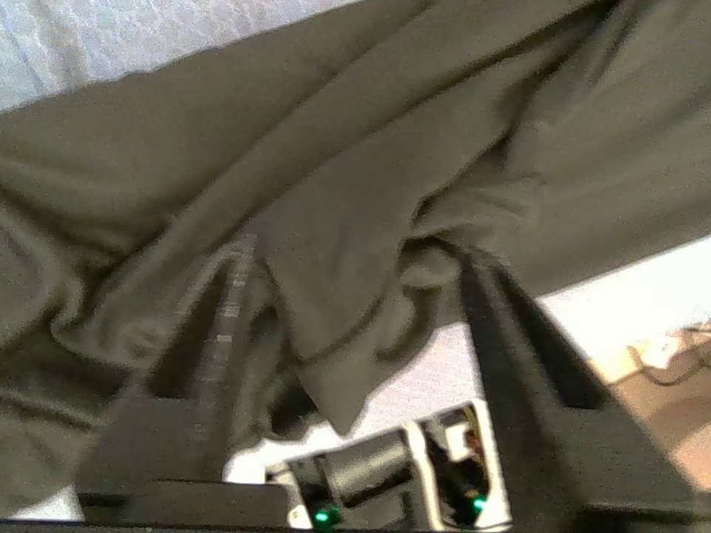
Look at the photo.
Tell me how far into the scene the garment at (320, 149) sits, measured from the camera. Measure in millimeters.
Roughly 162 mm.
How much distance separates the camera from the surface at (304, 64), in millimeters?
Depth: 172 mm.
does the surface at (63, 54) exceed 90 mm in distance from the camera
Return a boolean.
true
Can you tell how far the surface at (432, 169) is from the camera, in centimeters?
About 16.3 cm.
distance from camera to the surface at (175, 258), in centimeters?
15.0 cm, roughly.
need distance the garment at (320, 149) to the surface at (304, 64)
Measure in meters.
Straight line: 0.035 m.
